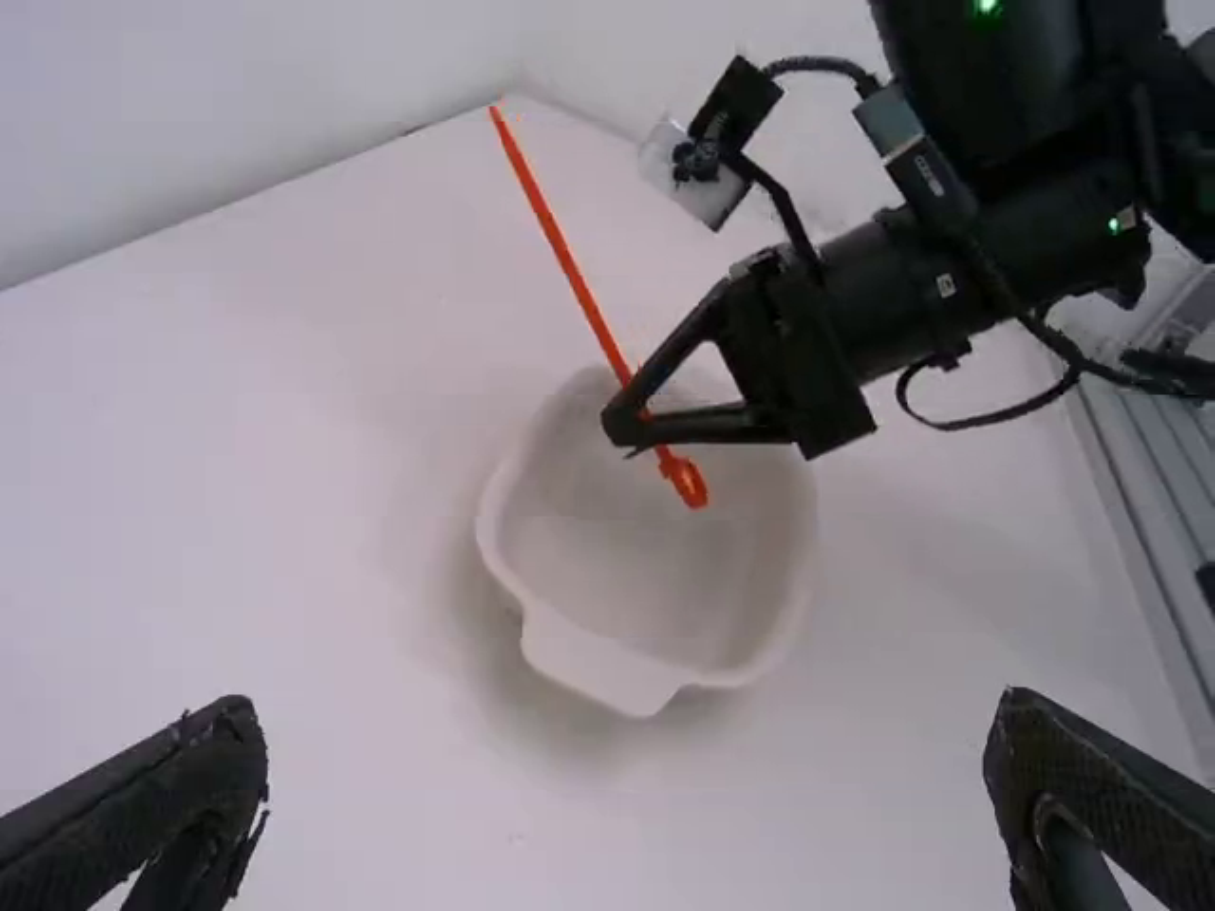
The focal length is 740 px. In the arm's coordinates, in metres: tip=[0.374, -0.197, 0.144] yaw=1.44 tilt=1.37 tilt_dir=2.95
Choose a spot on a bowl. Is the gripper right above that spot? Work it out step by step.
Bowl: at (570, 669)
Where the gripper would land: below the image
Gap right in the image ≈ 0.016 m
Gap up in the image ≈ 0.108 m
Image right, in the arm's axes = (cos(yaw), sin(yaw)) = (cos(1.44), sin(1.44)) = (0.130, 0.991)
Image up, in the arm's axes = (-sin(yaw), cos(yaw)) = (-0.991, 0.130)
Move = gap right × image right + gap up × image up = 0.016 × (0.130, 0.991) + 0.108 × (-0.991, 0.130) = (-0.105, 0.030) m
Target = tip + move = (0.374, -0.197) + (-0.105, 0.030) = (0.269, -0.167) m
Length of the move = √((-0.105)² + 0.030²) = 0.109 m
Lined up (within 0.02 m)? 0.109 ≥ 0.02, so no
